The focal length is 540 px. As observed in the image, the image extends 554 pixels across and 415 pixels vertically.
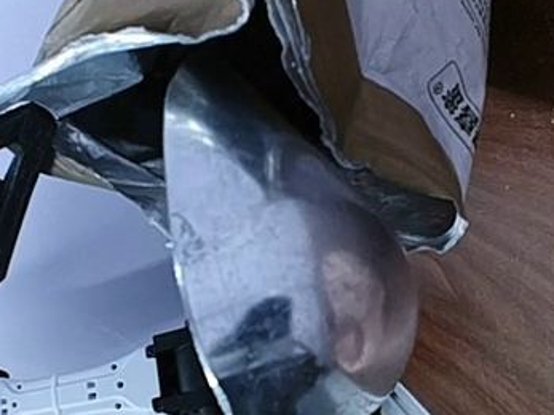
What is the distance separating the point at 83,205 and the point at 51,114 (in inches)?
17.08

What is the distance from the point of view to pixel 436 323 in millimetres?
315

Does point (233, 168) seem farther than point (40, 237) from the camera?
No

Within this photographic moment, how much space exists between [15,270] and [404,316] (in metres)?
0.608

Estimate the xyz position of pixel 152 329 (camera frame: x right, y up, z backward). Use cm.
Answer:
(-15.9, -15.7, -67.3)

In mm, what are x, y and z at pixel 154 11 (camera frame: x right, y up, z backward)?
(-28, 45, -117)

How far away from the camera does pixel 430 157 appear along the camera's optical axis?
0.141 metres

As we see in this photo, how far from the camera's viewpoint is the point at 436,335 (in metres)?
0.316

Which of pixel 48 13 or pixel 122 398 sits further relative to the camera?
pixel 48 13

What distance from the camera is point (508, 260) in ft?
0.819

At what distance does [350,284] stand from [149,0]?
8.1 cm

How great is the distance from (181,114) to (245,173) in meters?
0.018

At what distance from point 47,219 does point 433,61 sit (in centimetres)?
54.6

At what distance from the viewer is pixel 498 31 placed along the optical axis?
0.785 ft

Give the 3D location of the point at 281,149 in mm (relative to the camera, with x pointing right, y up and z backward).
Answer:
(1, 10, -97)

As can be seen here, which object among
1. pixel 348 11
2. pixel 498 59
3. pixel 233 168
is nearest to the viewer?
pixel 233 168

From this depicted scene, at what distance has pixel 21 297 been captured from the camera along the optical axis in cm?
60.9

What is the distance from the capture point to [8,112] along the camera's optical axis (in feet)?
0.604

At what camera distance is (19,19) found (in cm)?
52.8

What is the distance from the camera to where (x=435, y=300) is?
318 millimetres

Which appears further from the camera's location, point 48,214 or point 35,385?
point 48,214

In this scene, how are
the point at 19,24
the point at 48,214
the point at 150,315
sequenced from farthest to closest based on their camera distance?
the point at 150,315
the point at 48,214
the point at 19,24

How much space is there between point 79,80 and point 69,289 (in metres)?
0.526
